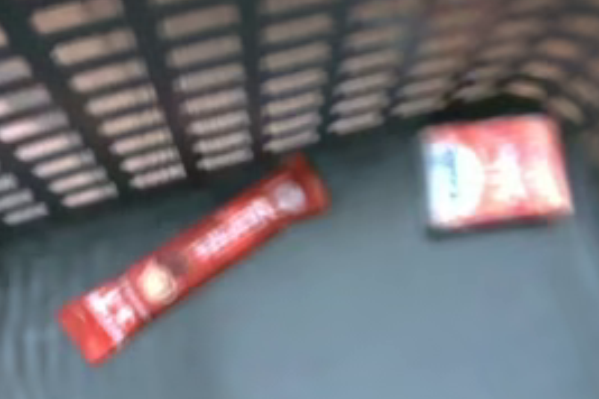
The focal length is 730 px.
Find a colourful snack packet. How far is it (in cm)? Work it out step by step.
Pixel: (131, 301)
Opposite edges: (74, 340), (315, 175)
Apparent size = sqrt((315 - 74)^2 + (340 - 175)^2) = 292 px
True size: about 15.5 cm
Depth = focal length * true size / apparent size = 730 * 15.5 / 292 = 38.8 cm
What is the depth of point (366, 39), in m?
0.302
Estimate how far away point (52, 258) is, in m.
0.391
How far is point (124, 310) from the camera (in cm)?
38.3
